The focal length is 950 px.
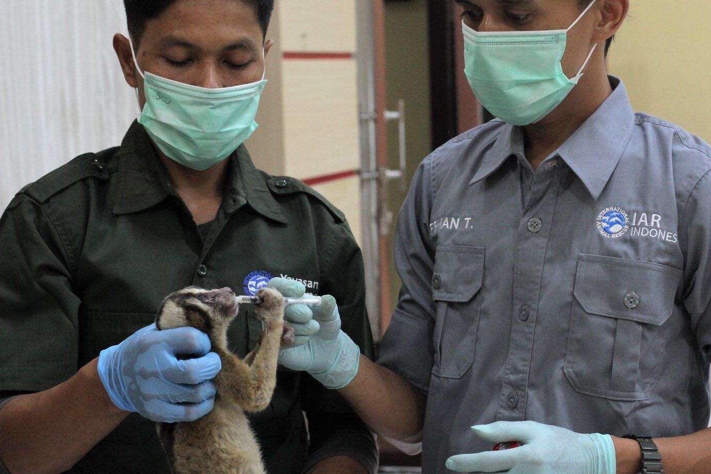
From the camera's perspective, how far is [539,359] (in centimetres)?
136

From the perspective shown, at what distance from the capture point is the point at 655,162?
1.36 m

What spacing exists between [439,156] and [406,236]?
5.8 inches

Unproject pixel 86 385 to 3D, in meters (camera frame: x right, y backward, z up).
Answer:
(-0.35, -1.29, -0.19)

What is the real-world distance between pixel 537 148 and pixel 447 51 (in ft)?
17.6

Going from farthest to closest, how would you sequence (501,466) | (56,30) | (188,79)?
(56,30), (188,79), (501,466)

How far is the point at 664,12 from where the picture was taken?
261 inches

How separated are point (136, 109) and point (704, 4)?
15.4 ft

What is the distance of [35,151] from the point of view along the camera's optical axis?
9.50ft

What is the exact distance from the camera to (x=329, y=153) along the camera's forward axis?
13.5 ft

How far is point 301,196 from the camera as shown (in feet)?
5.30

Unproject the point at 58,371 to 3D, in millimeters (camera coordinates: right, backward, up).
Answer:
(-423, -1399, -191)

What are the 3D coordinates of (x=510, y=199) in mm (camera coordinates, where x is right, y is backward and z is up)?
(239, -1457, 58)

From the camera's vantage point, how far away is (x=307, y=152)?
3.96 m

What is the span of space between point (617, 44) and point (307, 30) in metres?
3.54

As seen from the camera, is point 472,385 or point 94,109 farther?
point 94,109

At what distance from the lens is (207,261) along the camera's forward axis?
1.50m

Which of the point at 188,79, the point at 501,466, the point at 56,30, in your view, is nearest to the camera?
the point at 501,466

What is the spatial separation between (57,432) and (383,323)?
337 cm

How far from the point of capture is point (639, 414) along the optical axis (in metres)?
1.31

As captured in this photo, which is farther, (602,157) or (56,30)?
(56,30)

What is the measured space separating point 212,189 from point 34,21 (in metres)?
1.57
